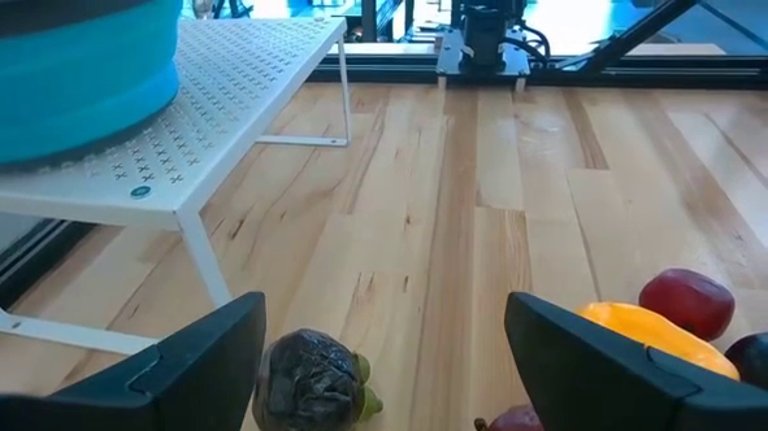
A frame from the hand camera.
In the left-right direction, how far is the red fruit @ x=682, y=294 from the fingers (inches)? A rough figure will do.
7 to the right
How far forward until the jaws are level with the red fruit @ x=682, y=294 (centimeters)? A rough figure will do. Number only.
13
